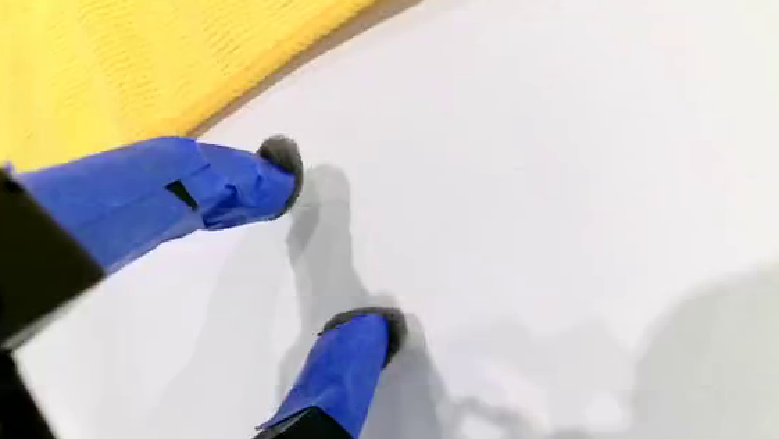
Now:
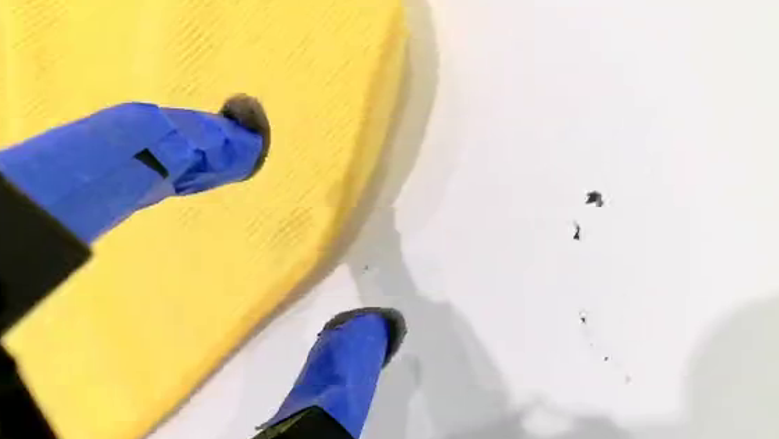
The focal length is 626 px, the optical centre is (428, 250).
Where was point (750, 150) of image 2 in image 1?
out of view
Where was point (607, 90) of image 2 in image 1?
out of view
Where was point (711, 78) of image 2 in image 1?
out of view
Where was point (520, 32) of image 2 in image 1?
out of view
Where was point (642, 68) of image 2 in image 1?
out of view
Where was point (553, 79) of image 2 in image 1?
out of view
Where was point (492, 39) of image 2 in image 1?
out of view
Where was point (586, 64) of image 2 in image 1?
out of view
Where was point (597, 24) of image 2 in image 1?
out of view
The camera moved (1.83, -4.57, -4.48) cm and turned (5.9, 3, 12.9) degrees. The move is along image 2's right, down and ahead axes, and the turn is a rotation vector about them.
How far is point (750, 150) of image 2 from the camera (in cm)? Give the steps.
Match in image 1: out of view, so can't triangulate
Estimated depth ≈ 10.5 cm
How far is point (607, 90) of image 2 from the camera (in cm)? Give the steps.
Match in image 1: out of view, so can't triangulate
Estimated depth ≈ 11.9 cm
